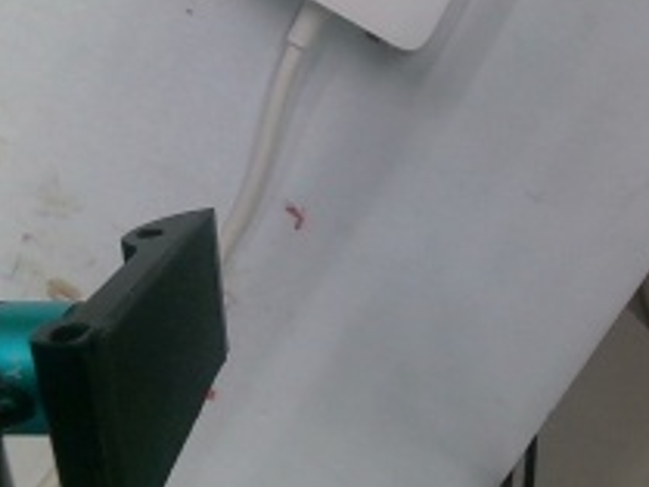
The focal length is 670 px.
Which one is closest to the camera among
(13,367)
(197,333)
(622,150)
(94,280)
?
(13,367)

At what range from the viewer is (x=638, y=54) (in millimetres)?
253

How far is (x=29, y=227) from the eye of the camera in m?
0.309

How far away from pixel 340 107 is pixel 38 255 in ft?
0.492

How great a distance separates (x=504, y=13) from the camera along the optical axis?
258 mm

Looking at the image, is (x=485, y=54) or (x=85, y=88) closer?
(x=485, y=54)

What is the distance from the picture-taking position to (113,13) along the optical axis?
280 millimetres

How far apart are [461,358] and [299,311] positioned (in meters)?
0.075

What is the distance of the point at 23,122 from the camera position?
0.296m

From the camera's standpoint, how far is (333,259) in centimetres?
29.3

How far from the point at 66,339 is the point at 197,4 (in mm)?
225

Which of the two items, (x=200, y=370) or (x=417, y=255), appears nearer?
(x=200, y=370)

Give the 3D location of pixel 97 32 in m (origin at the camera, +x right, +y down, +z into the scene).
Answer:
(-0.091, -0.086, 0.283)

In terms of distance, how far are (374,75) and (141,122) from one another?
3.91 inches

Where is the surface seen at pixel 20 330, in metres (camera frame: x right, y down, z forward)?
(-0.036, 0.010, 0.084)

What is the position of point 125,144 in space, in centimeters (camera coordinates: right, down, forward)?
(-8.3, -4.2, 29.3)

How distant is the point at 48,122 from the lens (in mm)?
295

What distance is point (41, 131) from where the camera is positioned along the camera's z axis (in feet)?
0.972

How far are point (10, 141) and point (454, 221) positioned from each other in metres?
0.191

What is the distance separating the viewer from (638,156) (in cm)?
26.2

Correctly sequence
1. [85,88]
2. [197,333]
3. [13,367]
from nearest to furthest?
[13,367], [197,333], [85,88]

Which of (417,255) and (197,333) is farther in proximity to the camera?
(417,255)

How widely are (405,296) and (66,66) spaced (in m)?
0.170
